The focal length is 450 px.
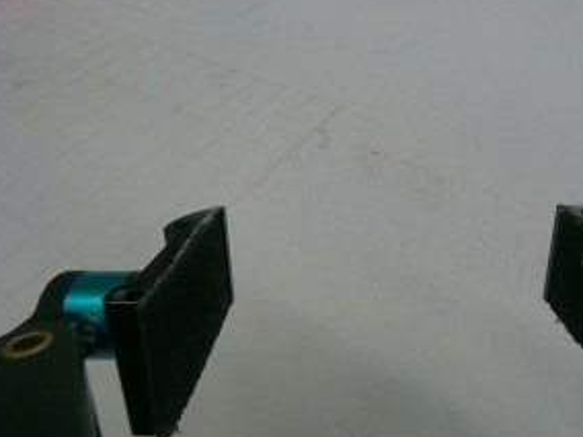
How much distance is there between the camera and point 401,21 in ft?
1.001

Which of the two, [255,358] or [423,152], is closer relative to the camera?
[255,358]

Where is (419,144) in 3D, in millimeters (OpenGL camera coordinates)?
(63, 36, -213)

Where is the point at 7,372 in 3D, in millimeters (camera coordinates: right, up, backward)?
(-35, -19, -60)

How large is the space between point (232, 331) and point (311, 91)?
0.497ft

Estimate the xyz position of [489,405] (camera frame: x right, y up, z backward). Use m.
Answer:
(0.060, -0.056, -0.128)

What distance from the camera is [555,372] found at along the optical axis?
131mm

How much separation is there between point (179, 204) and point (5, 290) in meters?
0.071

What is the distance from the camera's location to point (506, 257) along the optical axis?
163mm

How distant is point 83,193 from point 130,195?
0.074ft

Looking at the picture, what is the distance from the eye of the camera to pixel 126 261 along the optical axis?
0.184m

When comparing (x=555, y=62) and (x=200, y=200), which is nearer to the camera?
(x=200, y=200)

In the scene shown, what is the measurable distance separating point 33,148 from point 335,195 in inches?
6.30

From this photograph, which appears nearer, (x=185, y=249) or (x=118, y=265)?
(x=185, y=249)

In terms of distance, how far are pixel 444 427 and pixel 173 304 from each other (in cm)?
9.3

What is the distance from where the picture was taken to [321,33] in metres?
0.302

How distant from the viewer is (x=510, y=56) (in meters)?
0.261

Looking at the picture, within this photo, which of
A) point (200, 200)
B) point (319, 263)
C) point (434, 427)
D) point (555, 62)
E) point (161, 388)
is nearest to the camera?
point (161, 388)

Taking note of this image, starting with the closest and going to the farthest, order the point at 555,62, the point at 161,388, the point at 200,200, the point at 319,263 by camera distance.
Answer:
1. the point at 161,388
2. the point at 319,263
3. the point at 200,200
4. the point at 555,62

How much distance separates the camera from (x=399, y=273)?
0.538 ft

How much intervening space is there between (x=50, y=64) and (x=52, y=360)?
0.299 metres

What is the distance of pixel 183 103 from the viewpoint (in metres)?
0.258

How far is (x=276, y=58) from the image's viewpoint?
0.932ft
